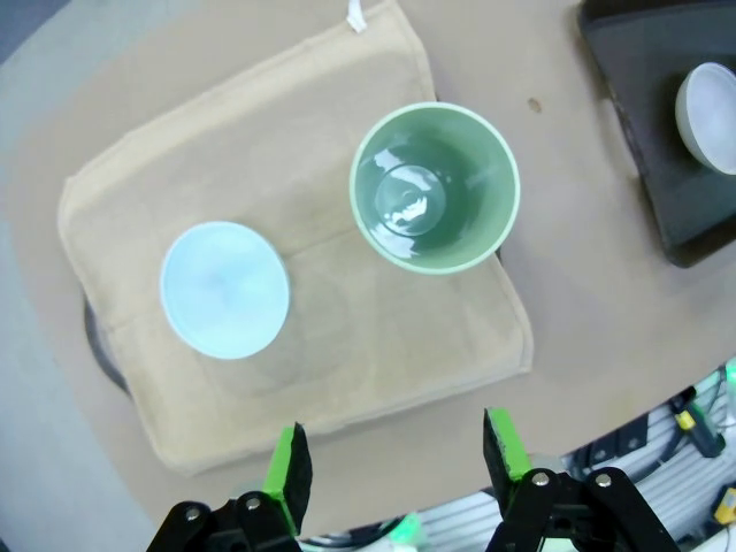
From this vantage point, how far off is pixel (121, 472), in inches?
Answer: Along the camera's viewing axis, pixel (121, 472) is 15.8 inches out.
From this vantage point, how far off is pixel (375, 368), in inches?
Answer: Along the camera's viewing axis, pixel (375, 368) is 14.9 inches out.
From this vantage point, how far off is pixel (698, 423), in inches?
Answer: Along the camera's viewing axis, pixel (698, 423) is 17.7 inches out.
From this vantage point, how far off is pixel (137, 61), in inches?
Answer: Along the camera's viewing axis, pixel (137, 61) is 12.7 inches out.
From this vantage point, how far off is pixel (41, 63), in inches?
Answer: Along the camera's viewing axis, pixel (41, 63) is 12.2 inches out.
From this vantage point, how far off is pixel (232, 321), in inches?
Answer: Along the camera's viewing axis, pixel (232, 321) is 13.4 inches out.
